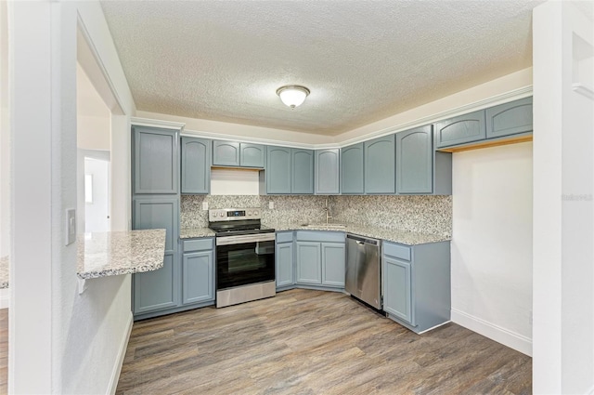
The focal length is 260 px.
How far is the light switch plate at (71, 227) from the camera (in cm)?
106.5
